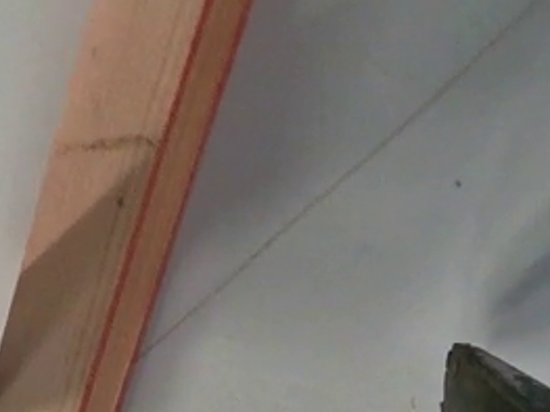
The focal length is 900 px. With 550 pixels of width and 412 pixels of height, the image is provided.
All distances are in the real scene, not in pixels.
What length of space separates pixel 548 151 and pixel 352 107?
3.2 cm

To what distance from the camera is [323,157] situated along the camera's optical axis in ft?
0.494

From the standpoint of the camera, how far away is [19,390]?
5.83 inches

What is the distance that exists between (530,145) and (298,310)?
0.154ft

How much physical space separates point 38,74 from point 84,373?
1.99 inches

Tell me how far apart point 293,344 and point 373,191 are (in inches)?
1.20

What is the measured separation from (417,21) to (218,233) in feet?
0.155

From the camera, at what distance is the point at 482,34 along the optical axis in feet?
0.474

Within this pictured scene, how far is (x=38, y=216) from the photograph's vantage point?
14.2 centimetres

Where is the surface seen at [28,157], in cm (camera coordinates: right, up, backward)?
(-4.3, 0.8, -15.3)

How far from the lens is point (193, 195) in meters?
0.153

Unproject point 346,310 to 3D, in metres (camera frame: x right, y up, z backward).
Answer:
(0.012, -0.018, -0.157)

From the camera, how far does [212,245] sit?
0.155 meters

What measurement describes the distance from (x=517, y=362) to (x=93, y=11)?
0.302 ft

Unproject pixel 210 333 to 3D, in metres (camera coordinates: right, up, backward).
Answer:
(-0.012, -0.023, -0.159)

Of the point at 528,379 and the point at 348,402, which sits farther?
the point at 348,402

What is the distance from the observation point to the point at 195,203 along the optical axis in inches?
6.05

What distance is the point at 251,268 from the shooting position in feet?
0.511

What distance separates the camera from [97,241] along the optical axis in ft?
0.463
